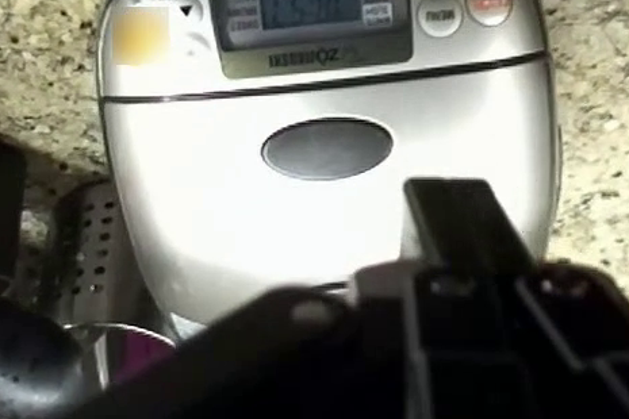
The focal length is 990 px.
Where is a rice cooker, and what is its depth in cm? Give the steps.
Location: (326, 64)
Endpoints: (98, 94), (537, 2)
Size in pixels = sqrt((537 - 98)^2 + (94 - 2)^2) = 449 px
True size: about 20.1 cm
Distance from the camera = focal length * true size / size in pixels = 990 * 20.1 / 449 = 44.3 cm
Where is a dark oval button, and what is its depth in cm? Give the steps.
Location: (332, 149)
Endpoints: (263, 155), (391, 143)
Size in pixels = sqrt((391 - 263)^2 + (155 - 143)^2) = 129 px
True size: about 5.8 cm
Distance from the camera = focal length * true size / size in pixels = 990 * 5.8 / 129 = 44.5 cm
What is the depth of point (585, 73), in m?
0.688
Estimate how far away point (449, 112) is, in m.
0.439
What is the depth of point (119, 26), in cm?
43.8
